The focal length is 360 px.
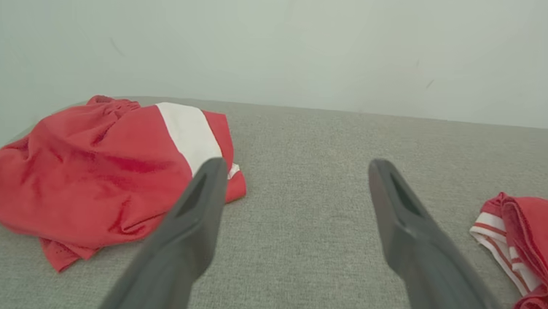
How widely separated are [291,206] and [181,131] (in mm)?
117

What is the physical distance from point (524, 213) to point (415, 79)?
0.45 meters

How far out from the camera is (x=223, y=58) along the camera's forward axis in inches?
25.09

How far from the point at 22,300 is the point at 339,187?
24.3cm

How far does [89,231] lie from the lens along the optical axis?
233mm

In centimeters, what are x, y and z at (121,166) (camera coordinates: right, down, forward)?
(-12.3, 0.9, 28.5)

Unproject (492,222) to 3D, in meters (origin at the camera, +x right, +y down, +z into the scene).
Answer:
(0.165, 0.051, 0.259)

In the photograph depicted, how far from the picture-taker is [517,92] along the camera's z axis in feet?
2.10

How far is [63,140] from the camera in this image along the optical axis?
285mm

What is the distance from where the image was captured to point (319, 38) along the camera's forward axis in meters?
0.61

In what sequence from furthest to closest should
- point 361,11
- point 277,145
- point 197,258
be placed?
1. point 361,11
2. point 277,145
3. point 197,258

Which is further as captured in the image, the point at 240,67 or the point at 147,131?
the point at 240,67

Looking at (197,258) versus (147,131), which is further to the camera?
(147,131)

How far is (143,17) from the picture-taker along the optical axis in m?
0.61

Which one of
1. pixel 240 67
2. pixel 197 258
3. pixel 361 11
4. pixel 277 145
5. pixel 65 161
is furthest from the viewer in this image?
pixel 240 67

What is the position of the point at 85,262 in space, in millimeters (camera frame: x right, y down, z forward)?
(-128, 73, 239)

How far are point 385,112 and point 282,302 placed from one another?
1.725 ft

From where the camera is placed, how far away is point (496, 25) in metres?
0.59

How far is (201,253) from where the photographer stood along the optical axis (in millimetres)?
85

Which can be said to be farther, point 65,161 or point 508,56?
point 508,56

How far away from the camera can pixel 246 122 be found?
42.1 centimetres

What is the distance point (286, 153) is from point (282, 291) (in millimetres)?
162

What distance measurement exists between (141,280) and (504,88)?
74.2 cm
